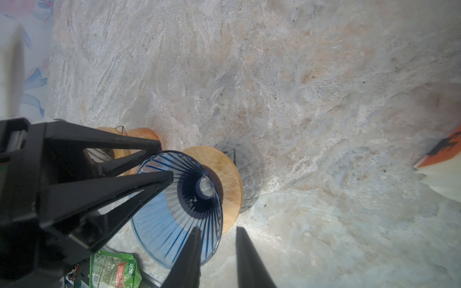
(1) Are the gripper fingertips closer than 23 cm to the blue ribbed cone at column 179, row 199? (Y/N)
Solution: Y
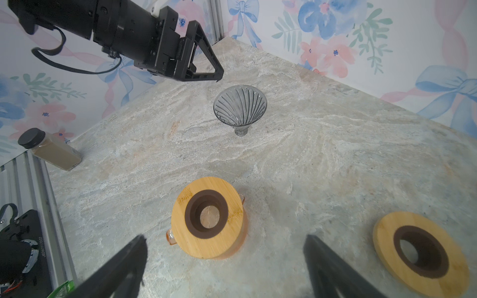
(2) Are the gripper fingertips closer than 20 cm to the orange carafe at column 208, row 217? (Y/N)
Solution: Y
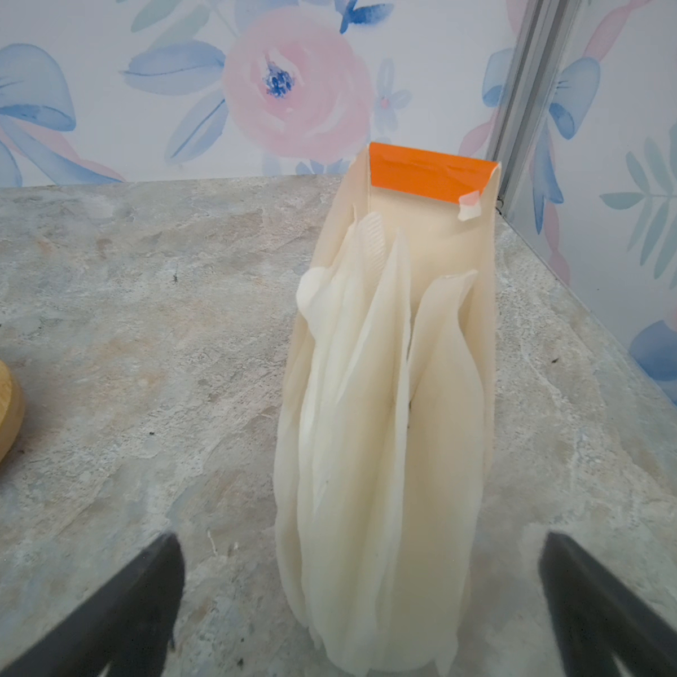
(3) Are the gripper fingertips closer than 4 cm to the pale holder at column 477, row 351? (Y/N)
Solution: N
